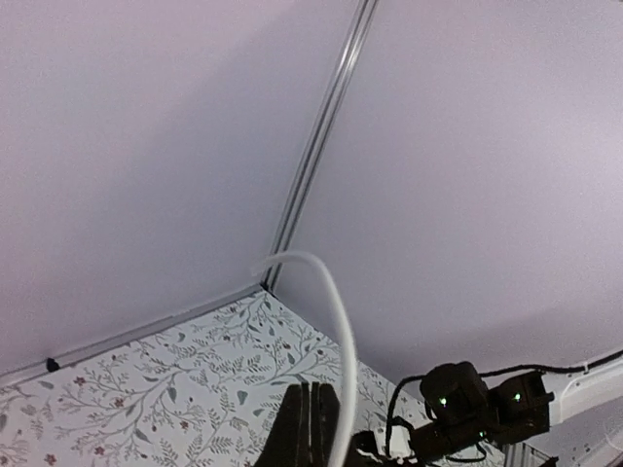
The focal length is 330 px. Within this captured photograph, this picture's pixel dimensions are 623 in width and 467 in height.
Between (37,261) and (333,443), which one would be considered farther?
(37,261)

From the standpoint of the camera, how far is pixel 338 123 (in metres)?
0.71

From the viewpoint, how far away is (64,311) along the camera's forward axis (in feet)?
1.35

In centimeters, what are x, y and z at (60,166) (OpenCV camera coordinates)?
(-30.5, -7.6, 32.6)

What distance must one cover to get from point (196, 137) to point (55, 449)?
19.97 inches

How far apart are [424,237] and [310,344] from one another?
1.091 feet

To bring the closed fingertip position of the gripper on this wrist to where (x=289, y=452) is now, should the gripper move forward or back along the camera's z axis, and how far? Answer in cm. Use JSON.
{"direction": "back", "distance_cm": 3.4}

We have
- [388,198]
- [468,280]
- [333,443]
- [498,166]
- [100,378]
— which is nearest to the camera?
[333,443]

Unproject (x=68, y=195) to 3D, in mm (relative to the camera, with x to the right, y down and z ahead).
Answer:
(-309, -43, 350)

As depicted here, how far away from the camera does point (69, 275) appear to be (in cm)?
39.7

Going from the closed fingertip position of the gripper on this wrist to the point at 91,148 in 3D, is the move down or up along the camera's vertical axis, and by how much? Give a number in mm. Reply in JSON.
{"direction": "up", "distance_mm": 153}

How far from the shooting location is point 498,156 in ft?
1.76

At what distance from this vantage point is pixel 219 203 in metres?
0.60

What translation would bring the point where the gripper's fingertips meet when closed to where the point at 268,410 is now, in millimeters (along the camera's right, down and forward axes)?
(-69, 254, 408)

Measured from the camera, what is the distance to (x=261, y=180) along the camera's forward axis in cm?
66.5

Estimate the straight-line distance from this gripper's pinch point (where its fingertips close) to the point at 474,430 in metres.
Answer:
0.36

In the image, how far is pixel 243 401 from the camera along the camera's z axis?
1.641ft

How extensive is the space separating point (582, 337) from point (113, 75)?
2.906 ft

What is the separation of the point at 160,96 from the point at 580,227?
28.39 inches

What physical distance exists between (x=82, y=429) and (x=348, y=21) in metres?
0.87

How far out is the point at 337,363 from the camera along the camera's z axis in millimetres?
662

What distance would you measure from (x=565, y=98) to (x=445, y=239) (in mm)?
367

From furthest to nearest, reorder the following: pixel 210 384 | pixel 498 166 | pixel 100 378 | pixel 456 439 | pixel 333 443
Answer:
pixel 498 166
pixel 210 384
pixel 100 378
pixel 456 439
pixel 333 443

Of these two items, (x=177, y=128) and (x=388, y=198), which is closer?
(x=177, y=128)

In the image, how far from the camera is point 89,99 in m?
0.32

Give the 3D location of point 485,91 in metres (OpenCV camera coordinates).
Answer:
(0.334, -0.258, 0.530)

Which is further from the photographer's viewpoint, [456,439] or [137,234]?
[137,234]
